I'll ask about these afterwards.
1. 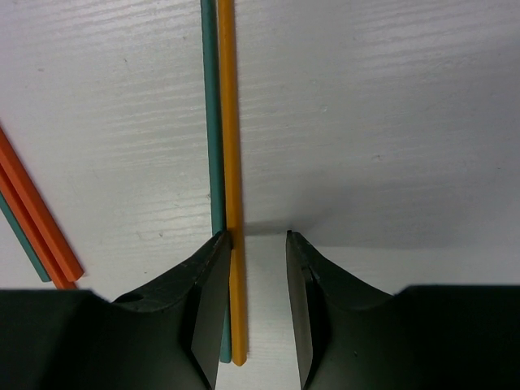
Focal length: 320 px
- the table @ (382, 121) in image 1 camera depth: 0.12m
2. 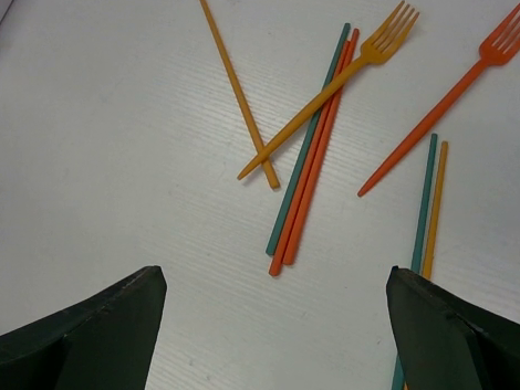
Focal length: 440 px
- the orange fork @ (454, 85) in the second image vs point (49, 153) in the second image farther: point (49, 153) in the second image
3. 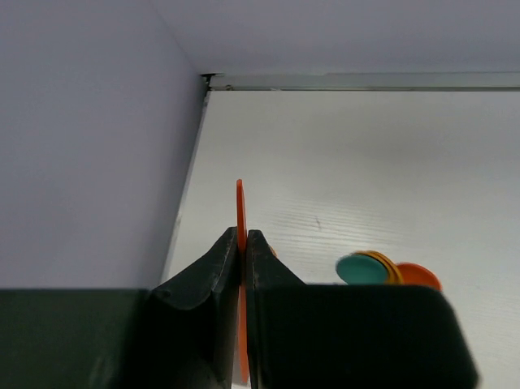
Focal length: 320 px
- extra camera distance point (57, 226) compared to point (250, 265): 0.21m
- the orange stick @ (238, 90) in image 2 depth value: 0.35m
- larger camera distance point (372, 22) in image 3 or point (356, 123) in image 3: point (356, 123) in image 3
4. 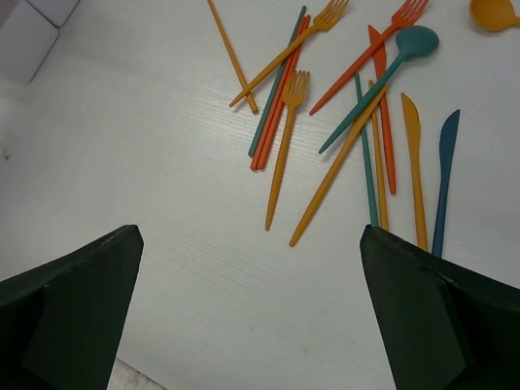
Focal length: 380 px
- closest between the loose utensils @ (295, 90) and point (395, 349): point (395, 349)
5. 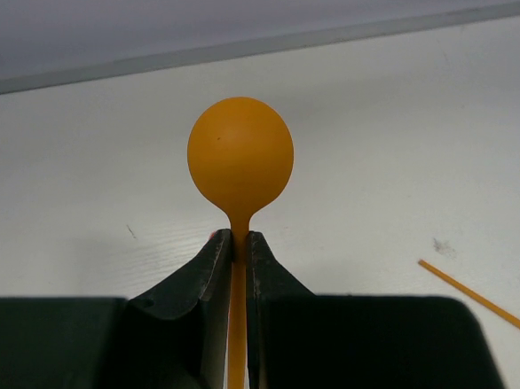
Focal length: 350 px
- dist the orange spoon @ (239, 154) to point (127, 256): 0.24m
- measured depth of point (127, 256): 0.32m
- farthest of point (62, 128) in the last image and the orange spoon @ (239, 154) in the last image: point (62, 128) in the last image
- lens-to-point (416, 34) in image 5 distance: 0.42m
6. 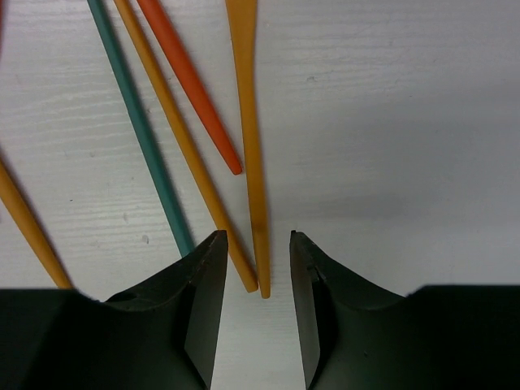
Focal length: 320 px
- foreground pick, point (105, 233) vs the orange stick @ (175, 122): the orange stick @ (175, 122)
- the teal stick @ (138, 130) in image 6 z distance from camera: 0.15m
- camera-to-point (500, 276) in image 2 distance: 0.28m
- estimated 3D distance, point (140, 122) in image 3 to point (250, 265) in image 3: 0.37m
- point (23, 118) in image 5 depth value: 0.38m
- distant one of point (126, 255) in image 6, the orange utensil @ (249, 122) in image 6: point (126, 255) in image 6
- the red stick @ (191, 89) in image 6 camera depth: 0.14m
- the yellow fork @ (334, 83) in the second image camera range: 0.32m
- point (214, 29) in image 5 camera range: 0.41m
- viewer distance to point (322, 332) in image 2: 0.30m
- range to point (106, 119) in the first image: 0.14m
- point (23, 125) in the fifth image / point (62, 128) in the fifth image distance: 0.05m
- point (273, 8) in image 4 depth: 0.44m
